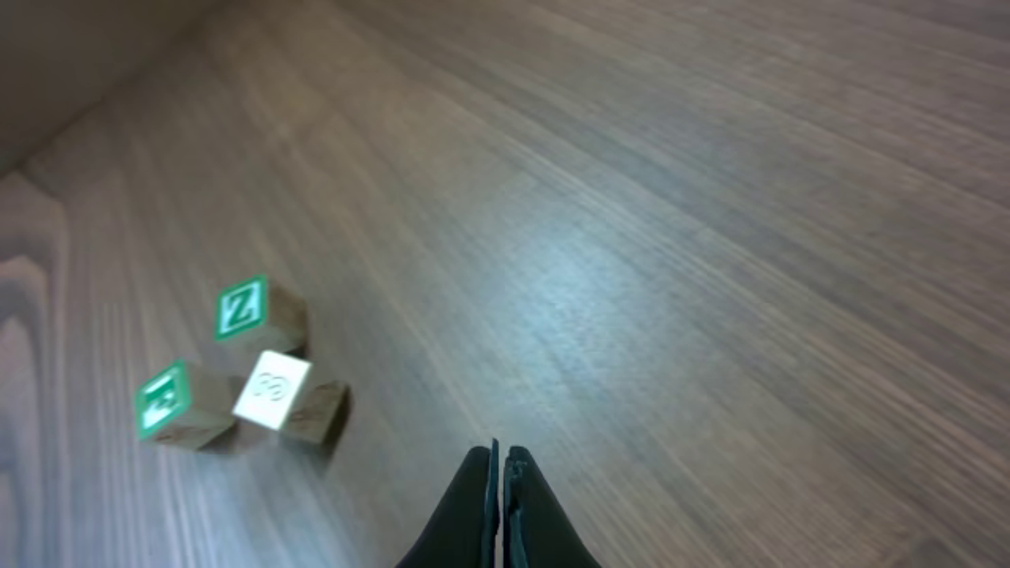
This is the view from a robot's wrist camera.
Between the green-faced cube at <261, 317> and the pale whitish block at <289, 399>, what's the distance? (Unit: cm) Close to 4.9 cm.
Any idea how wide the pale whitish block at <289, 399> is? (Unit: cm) Something like 4.0 cm.
